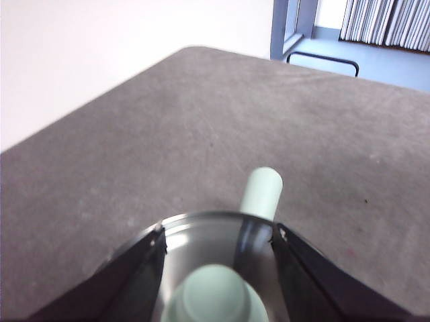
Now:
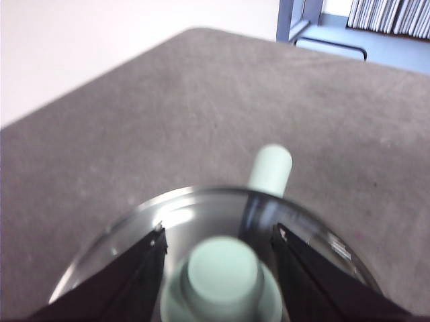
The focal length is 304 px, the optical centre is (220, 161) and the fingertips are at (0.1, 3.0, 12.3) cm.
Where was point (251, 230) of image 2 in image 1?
[244, 252]
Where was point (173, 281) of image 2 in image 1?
[171, 307]
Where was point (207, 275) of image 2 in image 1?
[199, 302]
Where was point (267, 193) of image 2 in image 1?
[259, 217]
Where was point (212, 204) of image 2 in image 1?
[207, 228]
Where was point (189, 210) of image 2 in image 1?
[186, 233]
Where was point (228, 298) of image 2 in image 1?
out of view
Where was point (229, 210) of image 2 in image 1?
[223, 233]
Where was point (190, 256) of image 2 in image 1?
[185, 283]
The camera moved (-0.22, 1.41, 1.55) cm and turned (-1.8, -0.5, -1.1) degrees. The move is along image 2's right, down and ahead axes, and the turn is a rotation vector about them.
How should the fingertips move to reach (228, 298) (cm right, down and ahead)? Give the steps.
Match in image 1: out of view, so can't triangulate
Depth by eye ≈ 10.8 cm
Right of the camera = (x - centre x) * depth / focal length = (228 - 220) * 10.8 / 304 = 0.3 cm
Down from the camera = (y - centre y) * depth / focal length = (298 - 161) * 10.8 / 304 = 4.9 cm
Offset = (right, down, depth) - fingertips = (0.3, 4.9, 10.8) - (0.1, 3.0, 12.3) = (0.2, 1.9, -1.5) cm
Would closing now pinch that exact spot? maybe
